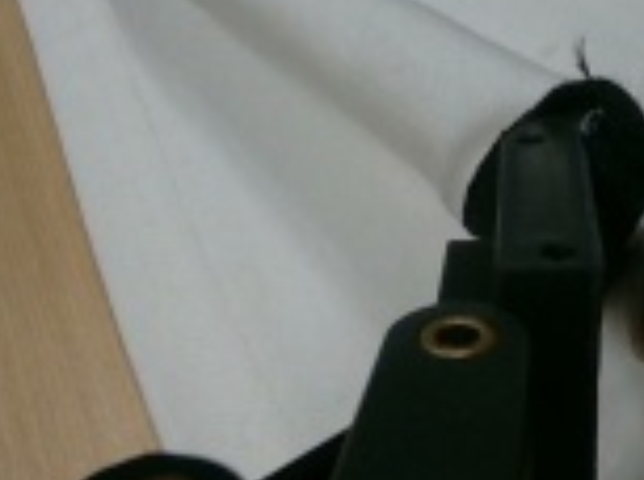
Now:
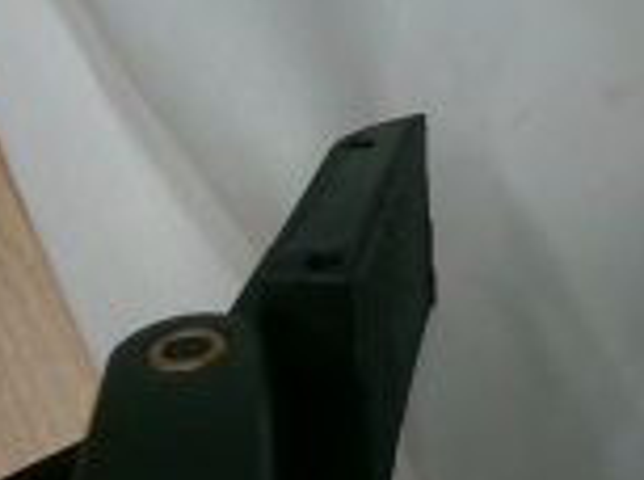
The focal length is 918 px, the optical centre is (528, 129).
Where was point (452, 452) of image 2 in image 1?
hidden
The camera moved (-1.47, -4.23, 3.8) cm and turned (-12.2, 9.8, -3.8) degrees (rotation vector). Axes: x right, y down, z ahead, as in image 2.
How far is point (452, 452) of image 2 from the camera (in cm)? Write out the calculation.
In image 1: hidden, so can't triangulate
Depth: about 11.4 cm
